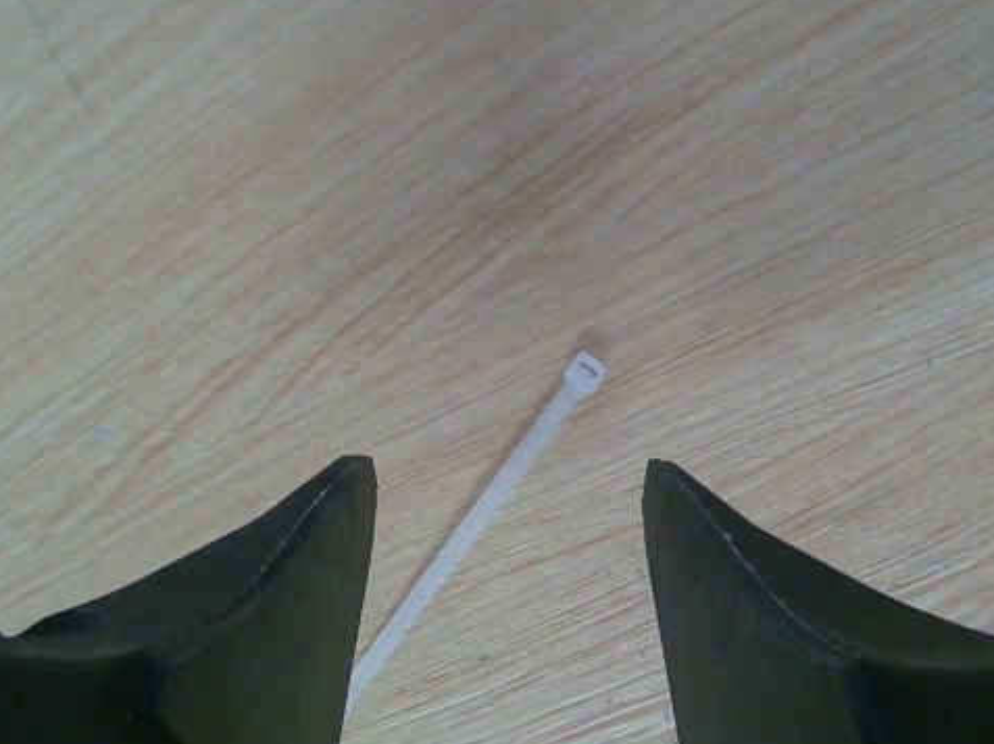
L/R of the pale straight strip w.r.t. gripper - Right.
tool tip to the pale straight strip along axis - 4.1 cm.
